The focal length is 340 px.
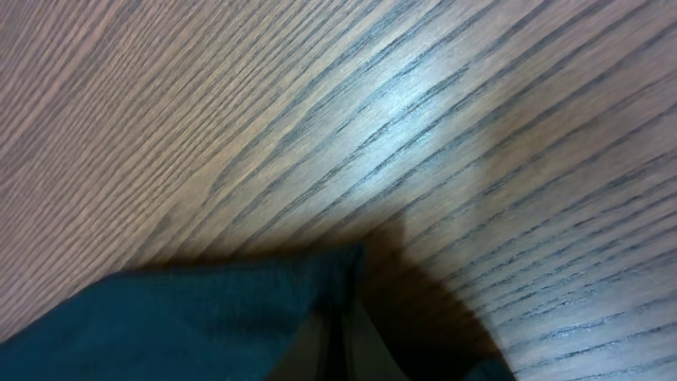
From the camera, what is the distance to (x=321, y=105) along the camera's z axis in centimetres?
13.6

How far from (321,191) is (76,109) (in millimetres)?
144

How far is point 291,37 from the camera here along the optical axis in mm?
135

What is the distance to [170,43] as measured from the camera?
154 millimetres

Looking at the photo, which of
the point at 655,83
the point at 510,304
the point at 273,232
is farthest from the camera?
the point at 273,232

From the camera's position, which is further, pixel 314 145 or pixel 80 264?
pixel 80 264

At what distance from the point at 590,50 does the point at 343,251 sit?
110 millimetres

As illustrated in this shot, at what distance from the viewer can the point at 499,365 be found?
0.132m

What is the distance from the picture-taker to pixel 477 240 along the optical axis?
126mm

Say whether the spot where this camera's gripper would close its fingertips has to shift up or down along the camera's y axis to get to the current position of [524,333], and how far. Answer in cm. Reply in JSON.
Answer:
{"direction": "down", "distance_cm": 1.9}

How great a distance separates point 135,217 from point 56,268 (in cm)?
8.4

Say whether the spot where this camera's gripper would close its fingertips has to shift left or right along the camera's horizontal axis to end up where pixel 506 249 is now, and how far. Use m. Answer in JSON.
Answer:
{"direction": "right", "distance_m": 0.062}

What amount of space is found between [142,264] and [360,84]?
0.502ft

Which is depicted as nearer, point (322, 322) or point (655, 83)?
point (322, 322)

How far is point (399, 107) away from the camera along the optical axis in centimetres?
12.7

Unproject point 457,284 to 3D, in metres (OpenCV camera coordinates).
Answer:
(0.047, 0.037, 0.132)

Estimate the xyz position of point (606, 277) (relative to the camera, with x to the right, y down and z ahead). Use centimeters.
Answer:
(9.2, 3.0, 11.5)

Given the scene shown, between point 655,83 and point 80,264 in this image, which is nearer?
point 655,83

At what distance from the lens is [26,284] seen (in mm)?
228

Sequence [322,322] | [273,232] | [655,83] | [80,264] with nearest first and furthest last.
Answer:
[322,322]
[655,83]
[273,232]
[80,264]

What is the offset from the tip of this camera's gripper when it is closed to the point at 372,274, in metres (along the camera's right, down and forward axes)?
(0.016, 0.001, 0.048)

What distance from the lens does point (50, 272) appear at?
0.713ft

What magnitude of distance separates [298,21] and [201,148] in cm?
7.2

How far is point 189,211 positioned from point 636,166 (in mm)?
178

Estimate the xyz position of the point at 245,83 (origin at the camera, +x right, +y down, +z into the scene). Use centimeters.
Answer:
(-3.8, -4.5, 14.5)

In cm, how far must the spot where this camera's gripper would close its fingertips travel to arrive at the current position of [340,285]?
5.1

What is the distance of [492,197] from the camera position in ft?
0.400
